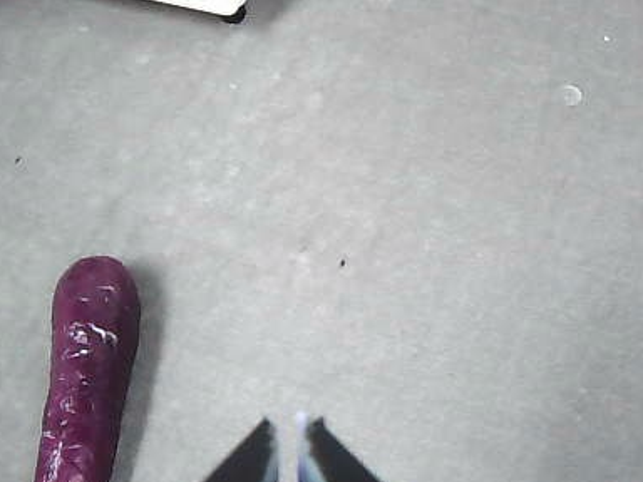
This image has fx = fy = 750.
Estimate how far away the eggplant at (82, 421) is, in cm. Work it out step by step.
Physical size: about 3.6 cm
Edge pixels: (43, 416), (120, 426)
Apparent size = sqrt((120 - 43)^2 + (426 - 416)^2) = 78 px
Distance from the camera = focal length * physical size / apparent size = 750 * 3.6 / 78 = 34.6 cm
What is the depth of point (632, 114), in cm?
44.8
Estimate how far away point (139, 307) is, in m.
0.402
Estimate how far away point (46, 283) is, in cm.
42.6
